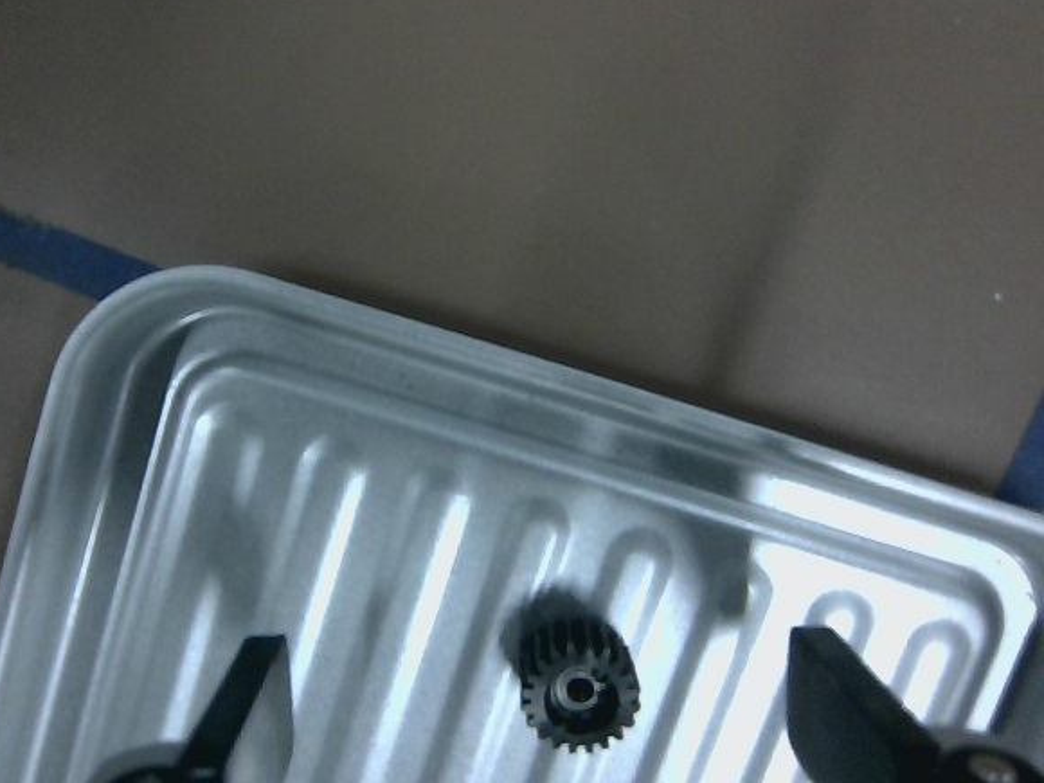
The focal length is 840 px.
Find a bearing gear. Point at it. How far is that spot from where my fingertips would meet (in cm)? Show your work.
Where the fingertips would meet: at (533, 652), depth: about 16.0 cm
Bearing gear: at (578, 674), depth: about 14.9 cm
Forward = object depth - fingertip depth = 14.9 - 16.0 = -1.1 cm
Right of the fingertips: about 0.7 cm
Down from the fingertips: about 0.0 cm
Straight-line distance = sqrt(forward^2 + right^2 + down^2) = sqrt((-1.1)^2 + 0.7^2 + 0.0^2) = 1.3 cm
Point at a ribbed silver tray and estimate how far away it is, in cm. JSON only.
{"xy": [270, 458], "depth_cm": 15.5}
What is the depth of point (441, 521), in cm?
15.6
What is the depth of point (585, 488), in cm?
15.5
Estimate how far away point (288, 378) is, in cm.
15.3
